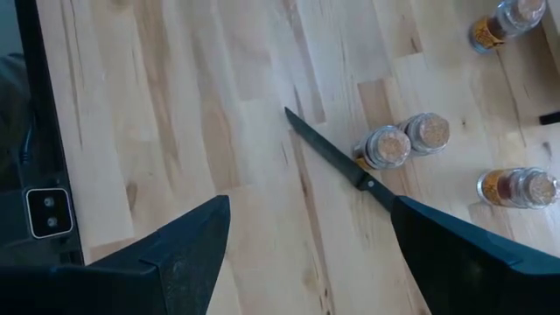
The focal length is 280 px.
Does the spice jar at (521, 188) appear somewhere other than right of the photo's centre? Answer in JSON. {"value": "no"}
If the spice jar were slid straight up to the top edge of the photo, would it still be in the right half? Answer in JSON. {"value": "yes"}
